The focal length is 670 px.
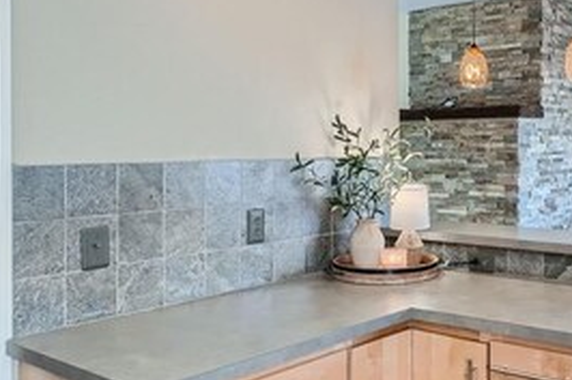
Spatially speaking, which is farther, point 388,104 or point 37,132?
point 388,104

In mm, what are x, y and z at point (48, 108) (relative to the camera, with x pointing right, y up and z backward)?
(-657, 241, -2090)

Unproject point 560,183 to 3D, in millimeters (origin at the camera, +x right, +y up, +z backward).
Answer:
(1911, 41, -4400)

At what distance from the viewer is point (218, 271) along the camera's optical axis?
96.2 inches

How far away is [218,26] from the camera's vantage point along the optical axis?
245 centimetres

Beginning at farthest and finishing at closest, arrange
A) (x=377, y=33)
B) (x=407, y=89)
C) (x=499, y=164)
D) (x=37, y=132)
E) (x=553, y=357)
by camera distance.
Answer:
(x=407, y=89) → (x=499, y=164) → (x=377, y=33) → (x=37, y=132) → (x=553, y=357)

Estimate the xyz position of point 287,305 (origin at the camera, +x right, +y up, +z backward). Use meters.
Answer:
(0.02, -0.37, -2.22)

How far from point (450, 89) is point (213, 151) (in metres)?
2.59

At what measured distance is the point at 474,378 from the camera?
1925mm

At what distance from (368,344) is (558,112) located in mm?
2951

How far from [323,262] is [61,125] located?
3.76 ft

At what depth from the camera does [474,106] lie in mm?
4311

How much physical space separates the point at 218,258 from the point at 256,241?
177mm

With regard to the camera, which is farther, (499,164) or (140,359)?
(499,164)

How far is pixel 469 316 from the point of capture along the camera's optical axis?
1.93 m

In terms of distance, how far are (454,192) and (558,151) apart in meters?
0.78

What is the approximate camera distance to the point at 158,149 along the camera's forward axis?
91.1 inches

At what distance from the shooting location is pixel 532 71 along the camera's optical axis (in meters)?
4.10

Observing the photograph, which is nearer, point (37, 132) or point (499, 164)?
point (37, 132)

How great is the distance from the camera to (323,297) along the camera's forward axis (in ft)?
7.61

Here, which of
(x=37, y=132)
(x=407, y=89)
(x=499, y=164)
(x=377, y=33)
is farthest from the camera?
(x=407, y=89)

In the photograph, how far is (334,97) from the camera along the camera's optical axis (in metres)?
2.82

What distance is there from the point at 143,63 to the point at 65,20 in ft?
0.86
